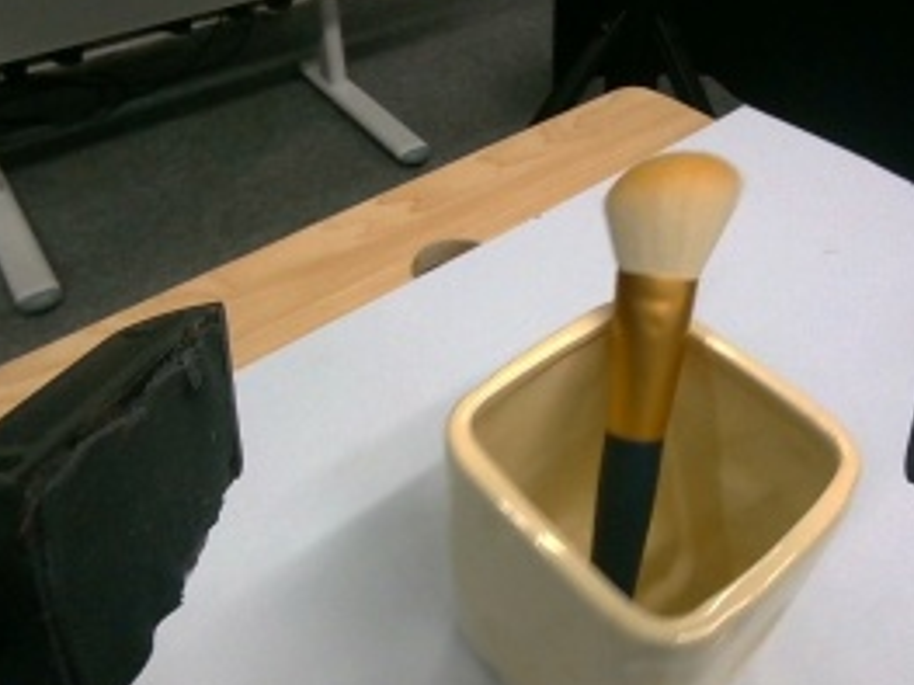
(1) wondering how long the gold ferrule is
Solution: 1.7 inches.
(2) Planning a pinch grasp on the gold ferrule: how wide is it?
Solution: 0.8 inches.
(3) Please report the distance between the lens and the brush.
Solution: 7.5 inches.
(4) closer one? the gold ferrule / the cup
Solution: The cup.
